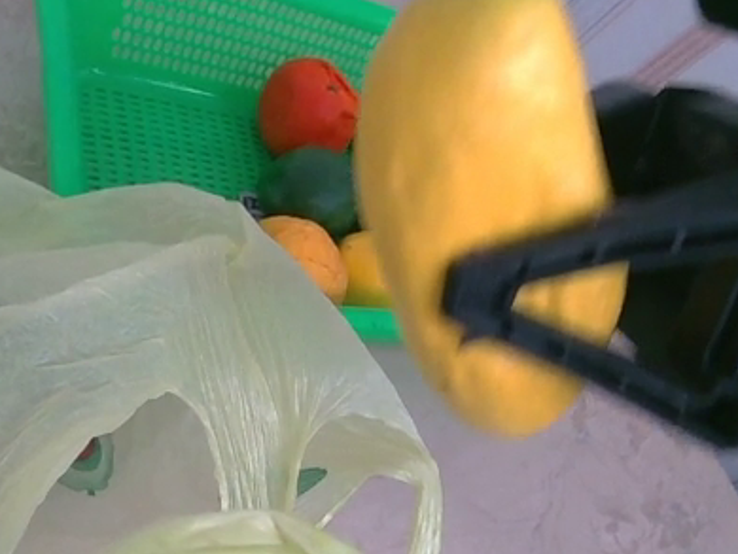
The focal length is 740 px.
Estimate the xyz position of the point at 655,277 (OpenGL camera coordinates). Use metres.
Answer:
(0.071, 0.000, -0.193)

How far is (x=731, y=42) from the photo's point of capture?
0.734 m

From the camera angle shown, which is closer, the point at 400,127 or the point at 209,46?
the point at 400,127

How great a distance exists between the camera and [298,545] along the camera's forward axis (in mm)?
93

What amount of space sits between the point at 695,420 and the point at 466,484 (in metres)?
0.366

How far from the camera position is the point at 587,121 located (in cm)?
16.0

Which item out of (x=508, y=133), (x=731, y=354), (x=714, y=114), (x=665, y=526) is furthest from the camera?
(x=665, y=526)

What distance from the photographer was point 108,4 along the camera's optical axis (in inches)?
18.07

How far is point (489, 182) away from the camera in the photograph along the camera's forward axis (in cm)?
15.5

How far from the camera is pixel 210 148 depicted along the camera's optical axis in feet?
1.719

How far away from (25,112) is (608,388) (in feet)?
1.335

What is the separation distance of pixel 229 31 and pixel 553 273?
16.25 inches

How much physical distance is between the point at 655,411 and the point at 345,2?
43.5 cm

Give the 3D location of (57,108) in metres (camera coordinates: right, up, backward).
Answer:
(-0.150, 0.081, -0.350)

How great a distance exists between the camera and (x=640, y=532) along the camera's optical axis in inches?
24.11

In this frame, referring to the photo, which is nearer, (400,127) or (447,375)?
(400,127)

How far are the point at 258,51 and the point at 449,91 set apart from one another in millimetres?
413

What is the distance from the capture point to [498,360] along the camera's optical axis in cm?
17.8

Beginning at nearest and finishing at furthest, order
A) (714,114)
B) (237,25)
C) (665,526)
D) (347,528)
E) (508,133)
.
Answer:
1. (508,133)
2. (714,114)
3. (347,528)
4. (237,25)
5. (665,526)

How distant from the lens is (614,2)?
0.799 meters

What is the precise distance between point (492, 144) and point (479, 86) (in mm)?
12

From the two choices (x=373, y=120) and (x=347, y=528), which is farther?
(x=347, y=528)

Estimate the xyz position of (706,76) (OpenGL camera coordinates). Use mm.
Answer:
(320, 189, -753)
